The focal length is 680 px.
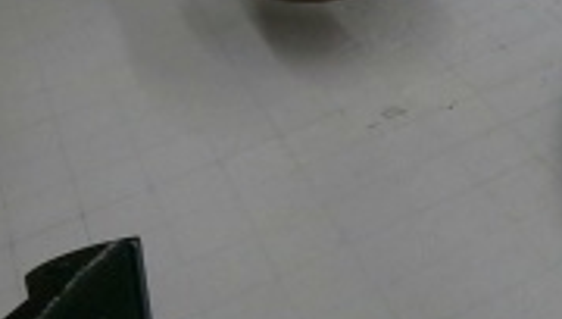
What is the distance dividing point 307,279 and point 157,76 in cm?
12.7

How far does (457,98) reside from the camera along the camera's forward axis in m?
0.25

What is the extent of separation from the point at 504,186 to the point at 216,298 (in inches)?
3.78

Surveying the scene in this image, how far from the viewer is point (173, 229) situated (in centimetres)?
22.7

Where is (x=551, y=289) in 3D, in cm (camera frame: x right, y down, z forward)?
(7.6, 3.6, 18.0)

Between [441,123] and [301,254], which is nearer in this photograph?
[301,254]

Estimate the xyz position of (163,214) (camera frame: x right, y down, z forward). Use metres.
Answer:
(-0.037, 0.019, 0.234)

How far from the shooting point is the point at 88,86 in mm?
296

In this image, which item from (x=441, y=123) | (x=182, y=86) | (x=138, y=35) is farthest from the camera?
(x=138, y=35)

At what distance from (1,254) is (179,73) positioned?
0.10m

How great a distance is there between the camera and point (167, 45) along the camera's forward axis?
30.8 centimetres

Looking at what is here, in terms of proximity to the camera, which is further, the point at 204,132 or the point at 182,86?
the point at 182,86

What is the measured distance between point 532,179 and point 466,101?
0.149 ft

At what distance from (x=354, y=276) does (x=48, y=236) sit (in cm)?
10.4

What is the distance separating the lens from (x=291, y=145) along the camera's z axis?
0.24 m

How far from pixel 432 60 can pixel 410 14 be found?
3.5 centimetres

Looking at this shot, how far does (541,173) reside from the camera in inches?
8.34

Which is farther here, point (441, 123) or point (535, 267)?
point (441, 123)

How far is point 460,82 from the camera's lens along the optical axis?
0.830ft

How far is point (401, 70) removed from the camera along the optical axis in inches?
10.43

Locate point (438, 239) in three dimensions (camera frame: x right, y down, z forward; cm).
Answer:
(4.8, 2.4, 20.1)

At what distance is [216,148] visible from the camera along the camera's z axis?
252 millimetres

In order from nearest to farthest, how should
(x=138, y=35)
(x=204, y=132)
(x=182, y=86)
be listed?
(x=204, y=132) < (x=182, y=86) < (x=138, y=35)
